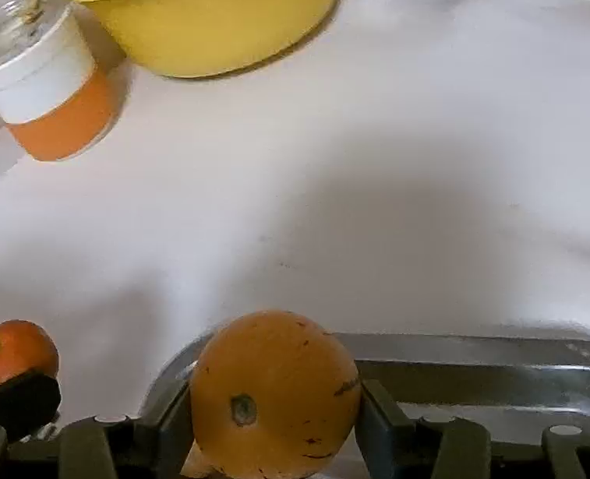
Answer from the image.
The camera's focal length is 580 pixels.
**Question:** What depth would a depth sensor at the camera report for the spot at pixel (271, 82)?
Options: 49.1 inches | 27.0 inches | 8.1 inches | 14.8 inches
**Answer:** 14.8 inches

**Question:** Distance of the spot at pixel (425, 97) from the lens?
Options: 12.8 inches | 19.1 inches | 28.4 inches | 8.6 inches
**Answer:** 12.8 inches

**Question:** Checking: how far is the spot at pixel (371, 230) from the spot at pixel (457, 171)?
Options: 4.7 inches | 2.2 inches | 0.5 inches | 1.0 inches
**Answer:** 2.2 inches

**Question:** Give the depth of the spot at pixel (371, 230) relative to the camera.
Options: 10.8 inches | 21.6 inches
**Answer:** 10.8 inches

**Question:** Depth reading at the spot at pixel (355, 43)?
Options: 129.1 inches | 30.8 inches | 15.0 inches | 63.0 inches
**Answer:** 15.0 inches

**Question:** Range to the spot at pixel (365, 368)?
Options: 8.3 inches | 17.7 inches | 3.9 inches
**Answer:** 8.3 inches

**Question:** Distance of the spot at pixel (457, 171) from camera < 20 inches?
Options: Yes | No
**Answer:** Yes

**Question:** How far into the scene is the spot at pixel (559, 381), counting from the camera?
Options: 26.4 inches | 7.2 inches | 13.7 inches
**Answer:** 7.2 inches

